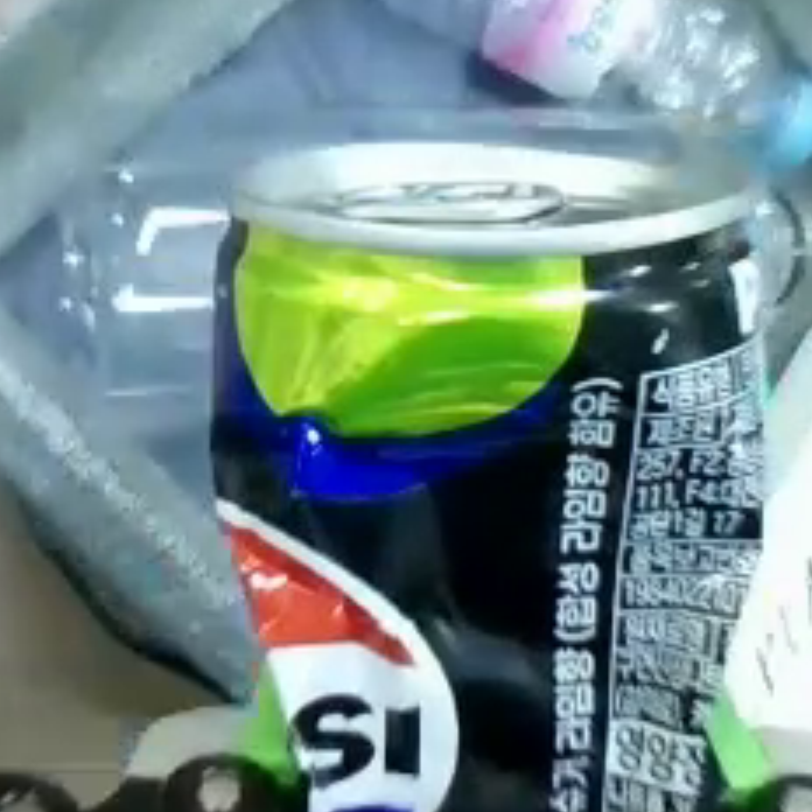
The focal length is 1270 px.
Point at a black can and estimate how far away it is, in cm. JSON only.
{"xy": [488, 386], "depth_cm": 9.7}
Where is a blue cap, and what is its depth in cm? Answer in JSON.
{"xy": [799, 117], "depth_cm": 40.8}
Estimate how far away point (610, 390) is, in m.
0.10
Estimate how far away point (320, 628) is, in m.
0.11
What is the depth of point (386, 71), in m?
0.41
